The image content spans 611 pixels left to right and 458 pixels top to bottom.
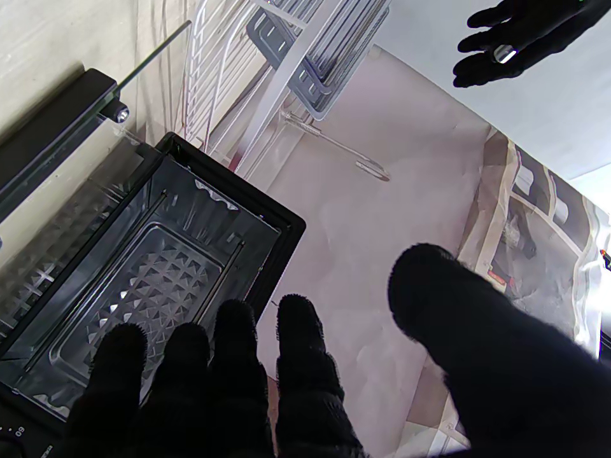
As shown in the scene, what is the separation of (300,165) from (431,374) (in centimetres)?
49.6

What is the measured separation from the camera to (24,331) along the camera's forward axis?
0.780ft

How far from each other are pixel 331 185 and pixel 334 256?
0.528 ft

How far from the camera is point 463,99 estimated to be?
3.348ft

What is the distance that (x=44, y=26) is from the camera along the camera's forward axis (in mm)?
139

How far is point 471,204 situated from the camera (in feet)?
2.982

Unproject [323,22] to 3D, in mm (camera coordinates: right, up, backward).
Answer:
(11, 139, -237)

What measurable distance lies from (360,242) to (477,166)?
1.384ft

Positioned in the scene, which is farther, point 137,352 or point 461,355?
point 137,352

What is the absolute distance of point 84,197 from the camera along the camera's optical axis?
279 millimetres

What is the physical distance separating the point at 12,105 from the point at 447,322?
198 millimetres

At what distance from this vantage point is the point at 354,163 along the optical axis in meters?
0.828

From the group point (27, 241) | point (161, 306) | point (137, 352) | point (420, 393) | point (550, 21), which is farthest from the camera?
point (420, 393)

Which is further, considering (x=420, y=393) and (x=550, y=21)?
(x=420, y=393)

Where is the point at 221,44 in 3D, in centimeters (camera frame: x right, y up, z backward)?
(-9.2, 20.2, -37.0)

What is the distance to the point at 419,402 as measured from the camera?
69.0 centimetres

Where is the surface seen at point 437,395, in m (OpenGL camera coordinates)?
(0.246, -0.317, -0.701)

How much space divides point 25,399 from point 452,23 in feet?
3.685

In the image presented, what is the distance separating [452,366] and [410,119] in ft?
3.112

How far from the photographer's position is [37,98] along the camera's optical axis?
15.9cm

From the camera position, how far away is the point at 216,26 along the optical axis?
329 mm

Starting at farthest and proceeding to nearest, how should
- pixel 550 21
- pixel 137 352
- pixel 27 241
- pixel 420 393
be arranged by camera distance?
pixel 420 393 > pixel 550 21 > pixel 27 241 > pixel 137 352

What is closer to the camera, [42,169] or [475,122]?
[42,169]
